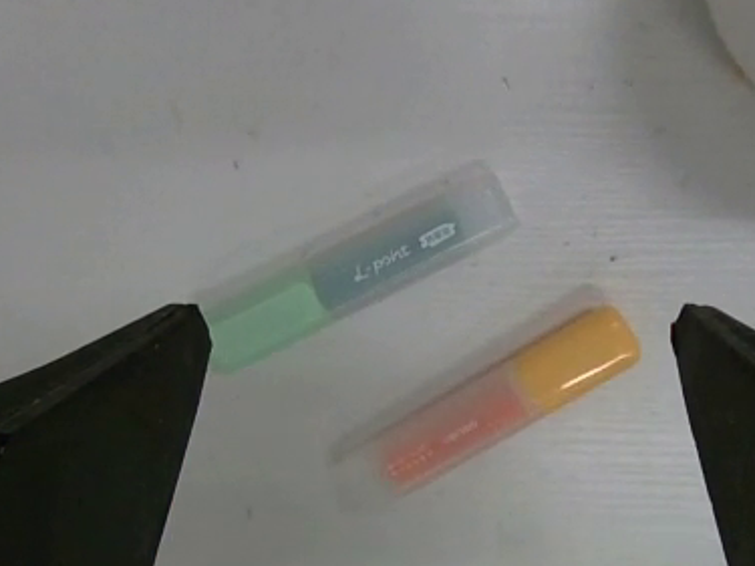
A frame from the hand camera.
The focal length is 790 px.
Judging from the image, the orange highlighter near <588, 349> is about 11.8 cm long.
In reality, the orange highlighter near <588, 349> is 2.3 cm wide.
